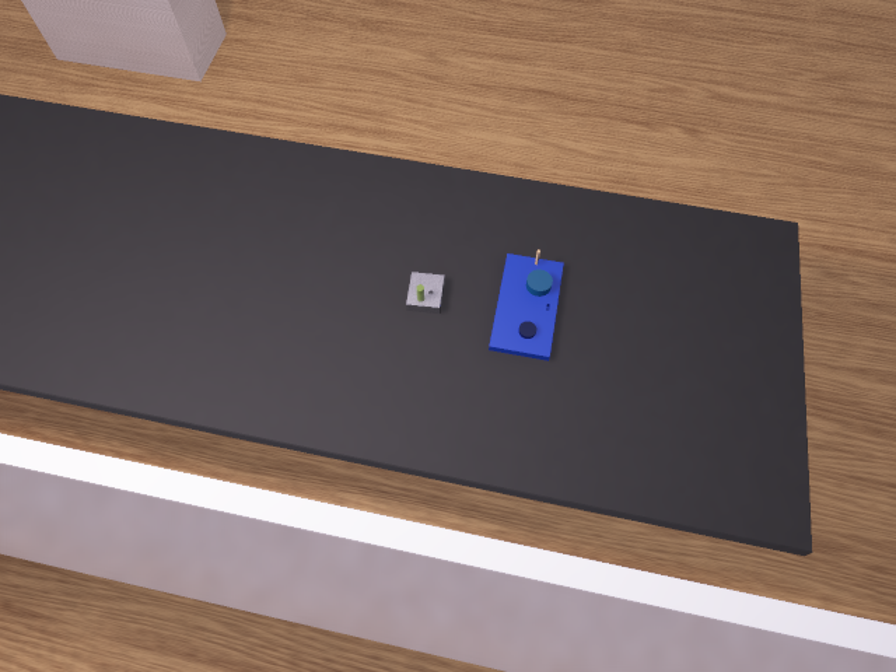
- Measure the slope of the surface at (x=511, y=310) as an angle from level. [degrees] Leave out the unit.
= 0
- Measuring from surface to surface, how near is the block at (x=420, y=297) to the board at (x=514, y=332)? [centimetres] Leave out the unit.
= 10
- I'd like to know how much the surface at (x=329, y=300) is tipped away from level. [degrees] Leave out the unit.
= 0
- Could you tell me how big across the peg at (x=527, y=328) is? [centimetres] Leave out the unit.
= 3
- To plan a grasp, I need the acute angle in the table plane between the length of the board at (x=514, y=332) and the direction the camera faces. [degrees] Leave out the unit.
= 11
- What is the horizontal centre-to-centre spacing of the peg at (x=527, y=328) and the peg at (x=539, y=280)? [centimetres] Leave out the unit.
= 10
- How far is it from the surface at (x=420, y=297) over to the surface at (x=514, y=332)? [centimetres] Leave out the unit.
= 17
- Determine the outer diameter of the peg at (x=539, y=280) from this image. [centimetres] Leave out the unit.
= 4
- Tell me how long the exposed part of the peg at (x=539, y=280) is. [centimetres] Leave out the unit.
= 2
